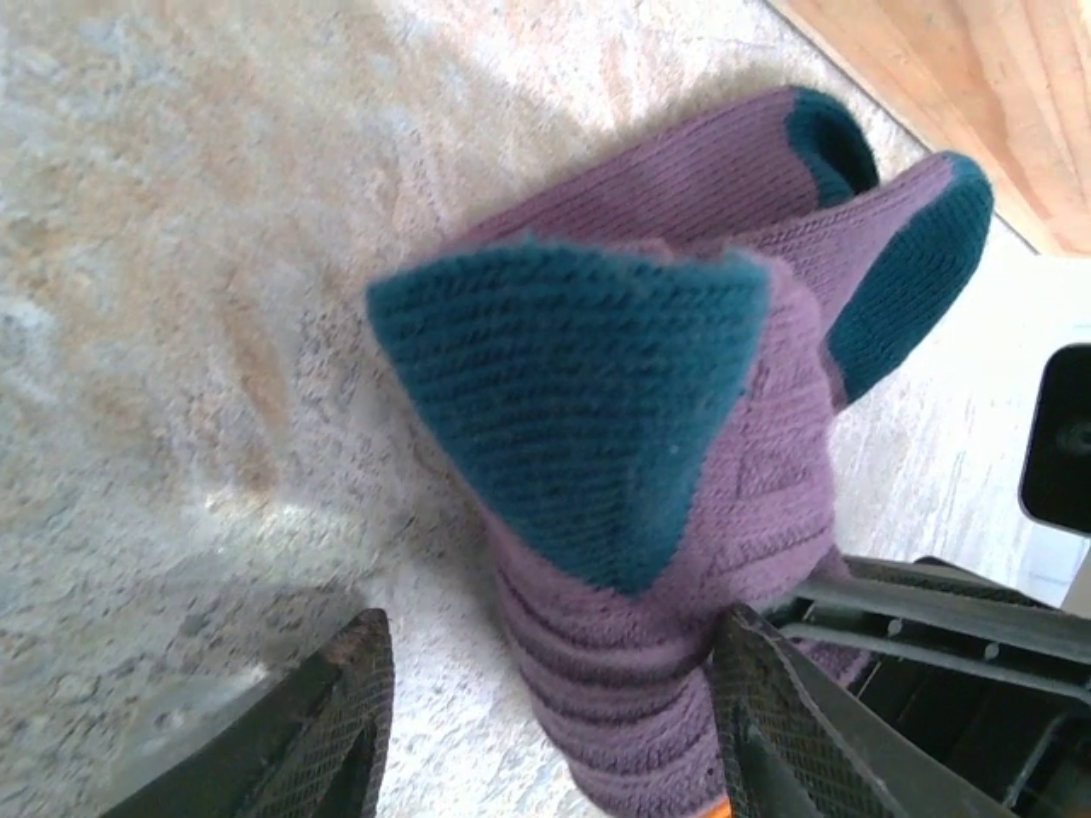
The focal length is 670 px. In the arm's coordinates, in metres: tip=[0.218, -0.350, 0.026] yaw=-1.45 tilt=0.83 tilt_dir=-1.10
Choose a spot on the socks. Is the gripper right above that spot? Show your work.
Socks: pixel (682, 510)
Spot straight below the gripper: (552, 642)
Error right in the picture ≈ 0.014 m
Error up in the picture ≈ 0.019 m
Picture right, in the arm's axes = (cos(yaw), sin(yaw)) = (cos(-1.45), sin(-1.45)) = (0.121, -0.993)
Picture up, in the arm's axes = (-sin(yaw), cos(yaw)) = (0.993, 0.121)
Move = error right × picture right + error up × picture up = 0.014 × (0.121, -0.993) + 0.019 × (0.993, 0.121) = (0.021, -0.012) m
Target = tip + move = (0.218, -0.350) + (0.021, -0.012) = (0.239, -0.362) m
Length of the move = √(0.021² + (-0.012)²) = 0.024 m
Lined up (within 0.02 m)? 0.024 ≥ 0.02, so no
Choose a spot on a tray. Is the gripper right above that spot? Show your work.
Tray: pixel (972, 67)
Spot straight below the gripper: (552, 642)
Error right in the picture ≈ 0.135 m
Error up in the picture ≈ 0.097 m
Picture right, in the arm's axes = (cos(yaw), sin(yaw)) = (cos(-1.45), sin(-1.45)) = (0.121, -0.993)
Picture up, in the arm's axes = (-sin(yaw), cos(yaw)) = (0.993, 0.121)
Move = error right × picture right + error up × picture up = 0.135 × (0.121, -0.993) + 0.097 × (0.993, 0.121) = (0.113, -0.122) m
Target = tip + move = (0.218, -0.350) + (0.113, -0.122) = (0.331, -0.472) m
Length of the move = √(0.113² + (-0.122)²) = 0.166 m
Lined up (within 0.02 m)? 0.166 ≥ 0.02, so no
